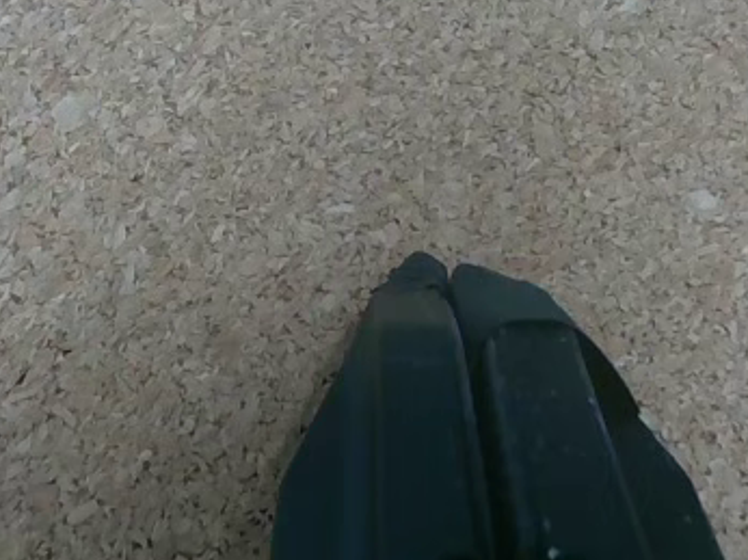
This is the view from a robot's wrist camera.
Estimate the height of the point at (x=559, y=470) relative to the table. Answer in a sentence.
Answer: Its height is 1.4 inches.
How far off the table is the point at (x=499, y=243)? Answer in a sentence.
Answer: Its height is 0.0 inches.
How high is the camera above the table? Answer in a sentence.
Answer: It's 3.9 inches up.
